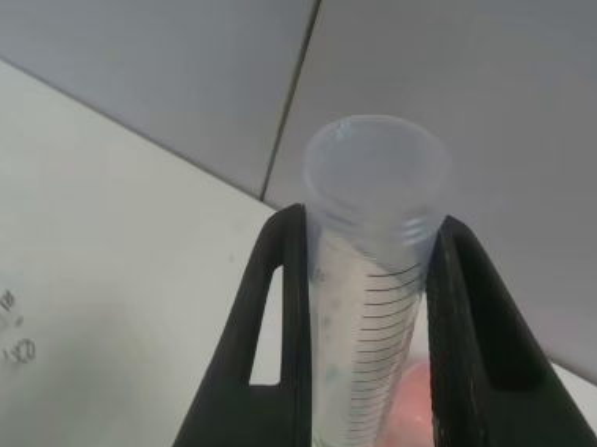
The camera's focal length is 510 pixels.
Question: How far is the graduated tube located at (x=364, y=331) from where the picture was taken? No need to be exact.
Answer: Approximately 5in.

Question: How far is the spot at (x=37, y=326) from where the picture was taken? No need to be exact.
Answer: Approximately 14in.

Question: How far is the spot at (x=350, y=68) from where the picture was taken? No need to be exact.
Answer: Approximately 11in.

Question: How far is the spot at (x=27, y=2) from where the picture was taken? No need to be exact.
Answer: Approximately 15in.

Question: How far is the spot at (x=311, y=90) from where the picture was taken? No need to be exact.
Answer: Approximately 12in.

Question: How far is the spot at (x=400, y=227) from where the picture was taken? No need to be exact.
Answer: Approximately 4in.

